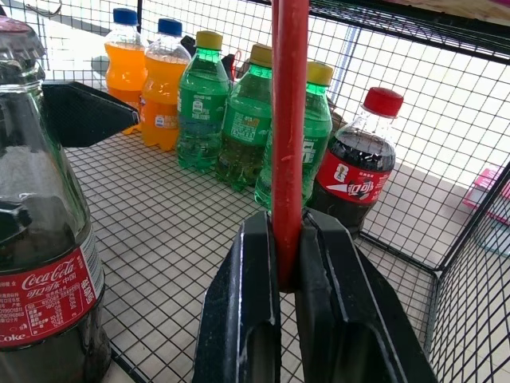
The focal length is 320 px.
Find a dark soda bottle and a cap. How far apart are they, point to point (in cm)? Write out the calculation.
Dark soda bottle: pixel (358, 163), depth ≈ 26.9 cm
Cap: pixel (383, 101), depth ≈ 25.8 cm
Difference across the image ≈ 5.2 cm
Depth difference = 26.9 - 25.8 = 1.1 cm
Straight-line distance = √(difference across the image² + depth difference²) = √(5.2² + 1.1²) = 5.3 cm
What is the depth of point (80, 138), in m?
0.155
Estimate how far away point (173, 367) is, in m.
0.198
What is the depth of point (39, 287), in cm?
12.5
